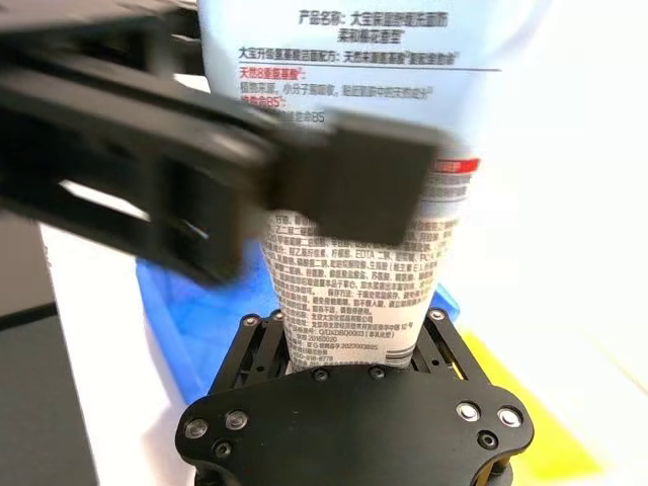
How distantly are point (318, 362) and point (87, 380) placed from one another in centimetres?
28.5

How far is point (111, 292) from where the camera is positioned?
38.1 centimetres

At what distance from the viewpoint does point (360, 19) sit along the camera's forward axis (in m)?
0.072

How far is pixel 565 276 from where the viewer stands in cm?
50.5

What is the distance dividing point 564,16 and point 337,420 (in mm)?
506

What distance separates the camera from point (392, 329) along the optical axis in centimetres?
11.3

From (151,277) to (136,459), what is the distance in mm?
135

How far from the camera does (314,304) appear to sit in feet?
0.360

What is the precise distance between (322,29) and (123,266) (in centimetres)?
39.4

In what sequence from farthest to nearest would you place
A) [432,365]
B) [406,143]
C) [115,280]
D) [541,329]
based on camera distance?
[541,329] → [115,280] → [432,365] → [406,143]

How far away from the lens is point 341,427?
102 mm

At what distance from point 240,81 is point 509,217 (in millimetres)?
545

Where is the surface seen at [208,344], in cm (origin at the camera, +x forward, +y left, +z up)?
(35.5, 10.5, -9.2)

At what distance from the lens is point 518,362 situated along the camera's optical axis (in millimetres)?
424

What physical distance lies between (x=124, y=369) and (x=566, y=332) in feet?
1.549

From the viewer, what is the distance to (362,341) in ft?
0.386

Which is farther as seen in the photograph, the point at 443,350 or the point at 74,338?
the point at 74,338

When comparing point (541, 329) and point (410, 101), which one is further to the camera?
point (541, 329)

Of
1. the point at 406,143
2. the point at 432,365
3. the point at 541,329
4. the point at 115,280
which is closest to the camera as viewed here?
the point at 406,143

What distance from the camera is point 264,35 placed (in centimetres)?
7.6

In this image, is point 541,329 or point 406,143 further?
point 541,329

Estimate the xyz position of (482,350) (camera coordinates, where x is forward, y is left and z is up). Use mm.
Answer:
(410, -162, -113)

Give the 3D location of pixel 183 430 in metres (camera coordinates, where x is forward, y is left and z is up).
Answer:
(0.104, 0.037, -0.050)
